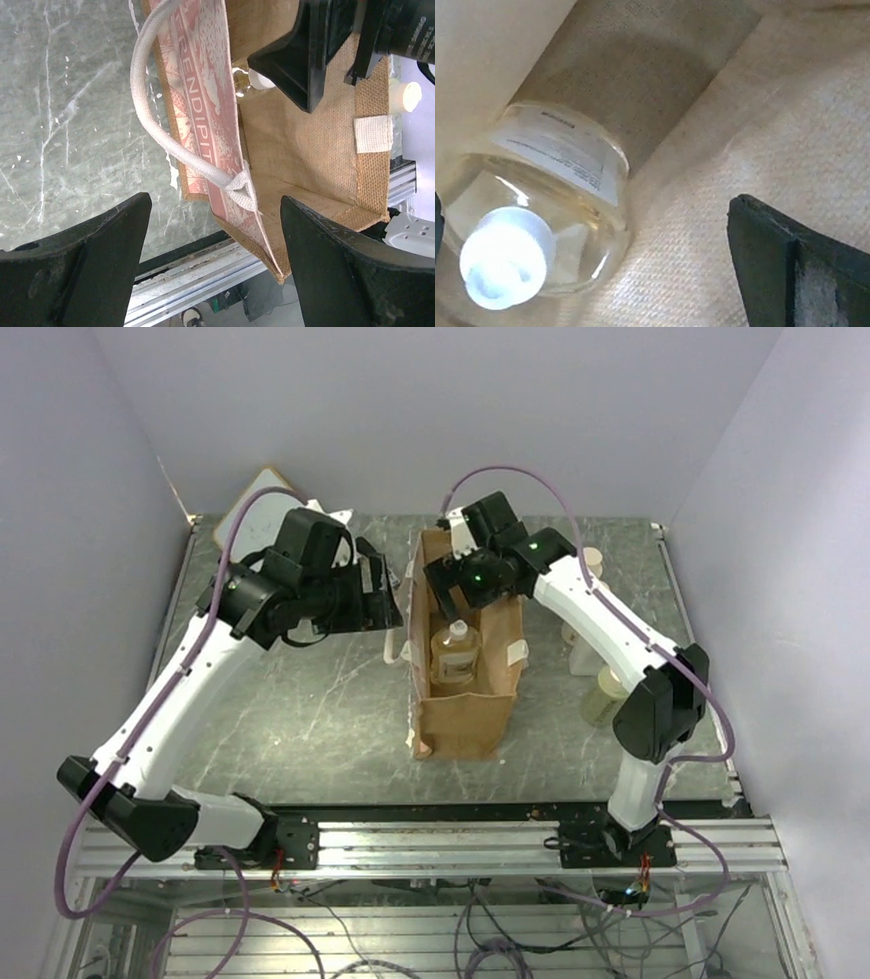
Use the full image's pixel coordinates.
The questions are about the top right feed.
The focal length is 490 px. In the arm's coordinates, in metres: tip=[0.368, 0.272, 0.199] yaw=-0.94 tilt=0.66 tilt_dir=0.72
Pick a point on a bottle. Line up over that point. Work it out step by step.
Bottle: at (551, 206)
Where the gripper would land: (617, 105)
Error right in the image ≈ -0.019 m
Error up in the image ≈ -0.017 m
Image right, in the arm's axes = (cos(yaw), sin(yaw)) = (cos(-0.94), sin(-0.94)) = (0.590, -0.808)
Image up, in the arm's axes = (-sin(yaw), cos(yaw)) = (0.808, 0.590)
Move = error right · image right + error up · image up = -0.019 · (0.590, -0.808) + (-0.017) · (0.808, 0.590) = (-0.025, 0.005) m
Target = tip + move = (0.368, 0.272) + (-0.025, 0.005) = (0.343, 0.277) m
Distance to move = √((-0.025)² + 0.005²) = 0.025 m
Lined up already (within 0.02 m)? 0.025 ≥ 0.02, so no
